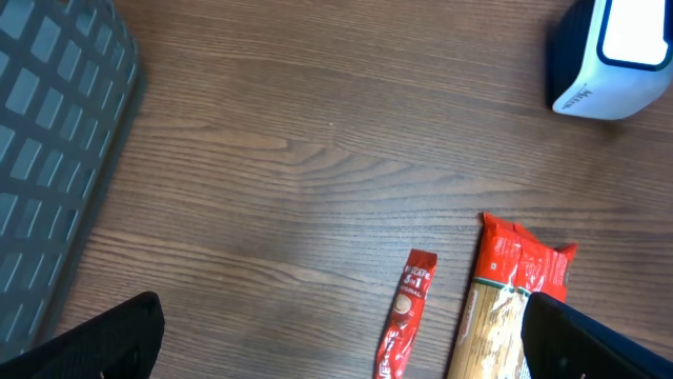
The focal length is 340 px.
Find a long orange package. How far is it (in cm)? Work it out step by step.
Location: (393, 354)
Edges: (390, 311), (420, 321)
Size in the image = √((420 - 390)² + (321 - 311)²) = 32 px
Real size ≈ 2.8 cm
Distance = focal length · real size / size in the image = 340 · 2.8 / 32 = 29.7 cm
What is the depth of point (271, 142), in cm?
35.3
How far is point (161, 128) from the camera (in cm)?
35.0
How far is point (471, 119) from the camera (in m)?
0.370
